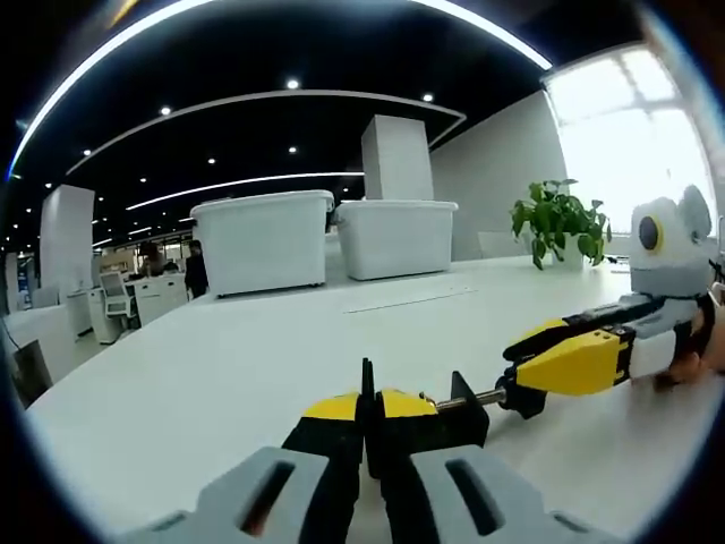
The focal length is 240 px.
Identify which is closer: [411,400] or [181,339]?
[411,400]

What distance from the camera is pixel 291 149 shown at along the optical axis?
3715mm

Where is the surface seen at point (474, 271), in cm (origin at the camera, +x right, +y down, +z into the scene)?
(36.3, -1.6, 78.1)

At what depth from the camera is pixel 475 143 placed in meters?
3.009

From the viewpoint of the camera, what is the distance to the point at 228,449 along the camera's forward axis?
9.7cm

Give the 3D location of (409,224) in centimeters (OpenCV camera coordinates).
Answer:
(12.4, -16.1, 73.4)

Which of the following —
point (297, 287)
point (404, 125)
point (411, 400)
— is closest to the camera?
point (411, 400)

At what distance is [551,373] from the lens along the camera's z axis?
72 mm

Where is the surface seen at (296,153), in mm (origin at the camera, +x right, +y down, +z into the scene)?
(-1378, -2288, 3903)

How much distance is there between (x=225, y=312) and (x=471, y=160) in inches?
149.83

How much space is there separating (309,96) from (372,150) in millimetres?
1157

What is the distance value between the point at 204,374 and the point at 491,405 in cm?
25.9

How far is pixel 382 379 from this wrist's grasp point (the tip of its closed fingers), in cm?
7.5

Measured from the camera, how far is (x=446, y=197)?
391.5 centimetres

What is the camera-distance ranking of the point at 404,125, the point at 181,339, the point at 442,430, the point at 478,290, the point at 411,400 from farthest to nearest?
the point at 404,125, the point at 478,290, the point at 181,339, the point at 411,400, the point at 442,430

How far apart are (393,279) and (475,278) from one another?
253 millimetres

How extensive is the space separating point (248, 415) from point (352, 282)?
2.071ft

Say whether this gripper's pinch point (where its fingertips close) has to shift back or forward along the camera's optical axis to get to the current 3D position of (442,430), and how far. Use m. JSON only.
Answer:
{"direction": "back", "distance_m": 0.059}

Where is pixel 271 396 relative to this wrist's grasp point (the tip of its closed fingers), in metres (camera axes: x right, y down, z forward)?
(-0.077, 0.047, 0.040)

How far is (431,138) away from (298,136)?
2.327m

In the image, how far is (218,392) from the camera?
160 millimetres

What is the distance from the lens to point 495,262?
1.012m

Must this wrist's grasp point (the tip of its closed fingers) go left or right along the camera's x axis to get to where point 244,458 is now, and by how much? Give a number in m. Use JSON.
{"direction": "left", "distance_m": 0.070}

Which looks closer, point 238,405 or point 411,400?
point 411,400

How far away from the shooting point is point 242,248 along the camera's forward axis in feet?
1.957

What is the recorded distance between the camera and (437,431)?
65 mm
